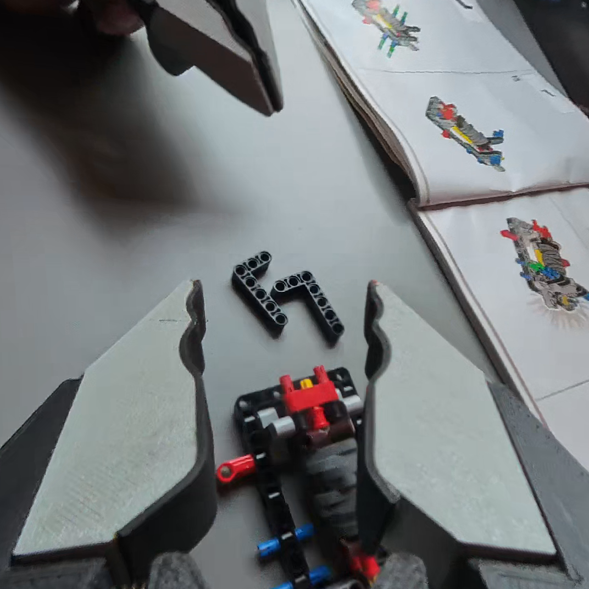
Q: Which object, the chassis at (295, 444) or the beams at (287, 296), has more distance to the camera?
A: beams
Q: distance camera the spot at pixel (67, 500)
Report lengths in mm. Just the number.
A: 65
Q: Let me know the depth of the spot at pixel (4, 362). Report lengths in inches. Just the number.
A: 7.0
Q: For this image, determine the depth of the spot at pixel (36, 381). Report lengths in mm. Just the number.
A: 178
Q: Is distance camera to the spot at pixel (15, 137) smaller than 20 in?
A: yes
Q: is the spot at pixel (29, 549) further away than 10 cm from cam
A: no
